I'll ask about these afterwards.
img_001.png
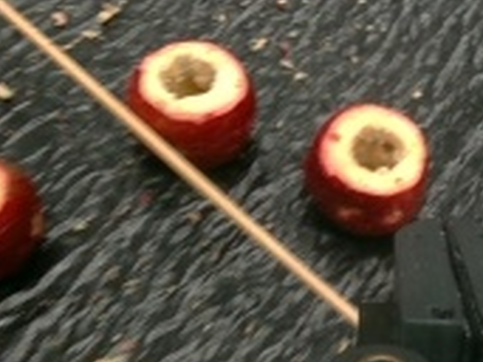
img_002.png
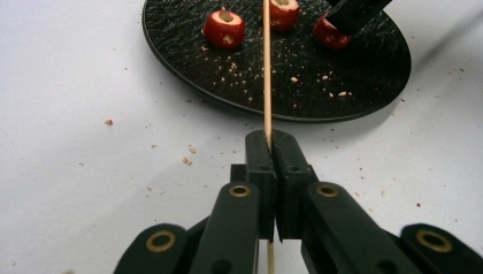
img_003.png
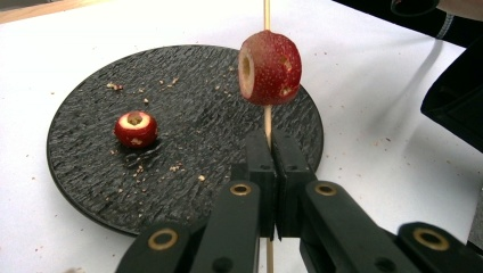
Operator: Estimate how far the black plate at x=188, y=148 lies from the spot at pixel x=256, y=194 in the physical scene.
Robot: Around 5.2 inches
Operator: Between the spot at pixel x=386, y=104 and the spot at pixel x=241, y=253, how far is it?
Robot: Around 10.7 inches
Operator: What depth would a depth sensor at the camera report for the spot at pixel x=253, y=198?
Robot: Around 2.7 inches
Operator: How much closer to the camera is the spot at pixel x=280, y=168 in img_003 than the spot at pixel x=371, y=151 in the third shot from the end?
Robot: 2.5 inches
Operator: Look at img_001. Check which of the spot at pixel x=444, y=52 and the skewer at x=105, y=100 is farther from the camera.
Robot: The spot at pixel x=444, y=52
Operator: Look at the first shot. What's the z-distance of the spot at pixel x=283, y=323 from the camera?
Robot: Around 5.4 inches
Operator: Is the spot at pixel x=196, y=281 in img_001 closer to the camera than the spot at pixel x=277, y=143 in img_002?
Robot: No
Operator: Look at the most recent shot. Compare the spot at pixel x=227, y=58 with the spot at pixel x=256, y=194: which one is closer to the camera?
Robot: The spot at pixel x=256, y=194
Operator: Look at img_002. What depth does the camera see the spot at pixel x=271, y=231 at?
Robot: Around 3.1 inches
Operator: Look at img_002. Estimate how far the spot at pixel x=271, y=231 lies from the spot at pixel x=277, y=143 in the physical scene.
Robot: Around 1.2 inches
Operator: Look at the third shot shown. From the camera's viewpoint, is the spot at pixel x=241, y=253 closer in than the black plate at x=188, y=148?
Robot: Yes
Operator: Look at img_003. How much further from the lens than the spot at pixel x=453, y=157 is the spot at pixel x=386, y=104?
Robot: Around 1.7 inches
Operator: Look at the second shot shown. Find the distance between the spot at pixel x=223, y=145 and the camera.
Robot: Around 5.9 inches
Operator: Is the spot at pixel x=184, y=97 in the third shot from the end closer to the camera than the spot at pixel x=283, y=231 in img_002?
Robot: No
